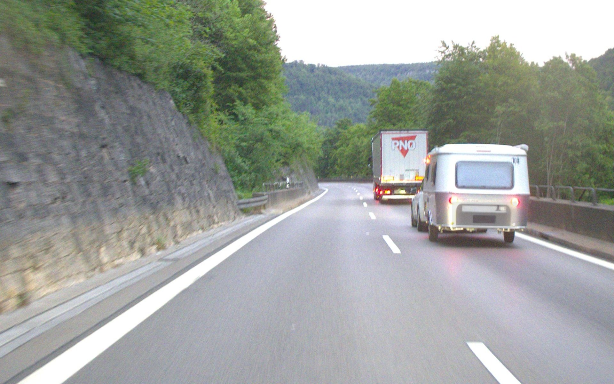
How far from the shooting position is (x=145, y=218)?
67.0 feet

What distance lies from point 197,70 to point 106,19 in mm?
12396

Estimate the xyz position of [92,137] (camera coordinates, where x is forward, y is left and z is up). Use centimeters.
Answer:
(1846, 358, 84)

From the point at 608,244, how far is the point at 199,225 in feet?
31.5

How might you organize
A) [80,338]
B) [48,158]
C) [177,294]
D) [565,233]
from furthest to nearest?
1. [565,233]
2. [48,158]
3. [177,294]
4. [80,338]

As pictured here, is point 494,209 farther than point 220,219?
No

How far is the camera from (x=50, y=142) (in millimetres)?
15646

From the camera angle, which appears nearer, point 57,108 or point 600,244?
point 57,108

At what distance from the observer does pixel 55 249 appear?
14.0m

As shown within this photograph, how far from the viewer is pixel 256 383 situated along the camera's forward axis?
26.3 ft

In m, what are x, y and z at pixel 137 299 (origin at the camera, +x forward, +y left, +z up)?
(13.02, 2.00, -1.32)

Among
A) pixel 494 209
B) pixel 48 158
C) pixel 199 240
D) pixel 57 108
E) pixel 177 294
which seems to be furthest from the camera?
pixel 199 240

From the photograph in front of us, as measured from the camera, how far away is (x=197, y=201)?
27.6 meters

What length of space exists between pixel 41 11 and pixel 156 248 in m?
5.11

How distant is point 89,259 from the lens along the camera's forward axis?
15.3 m

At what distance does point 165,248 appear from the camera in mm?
21308

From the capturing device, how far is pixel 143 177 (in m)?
21.5

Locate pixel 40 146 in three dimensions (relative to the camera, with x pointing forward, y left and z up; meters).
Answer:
(15.01, 3.62, 0.57)

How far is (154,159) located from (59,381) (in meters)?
16.2

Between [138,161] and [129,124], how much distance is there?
0.98 metres

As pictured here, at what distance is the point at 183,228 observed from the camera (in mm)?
24083

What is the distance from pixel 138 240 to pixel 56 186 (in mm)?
4081

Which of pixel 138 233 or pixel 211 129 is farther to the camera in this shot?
pixel 211 129
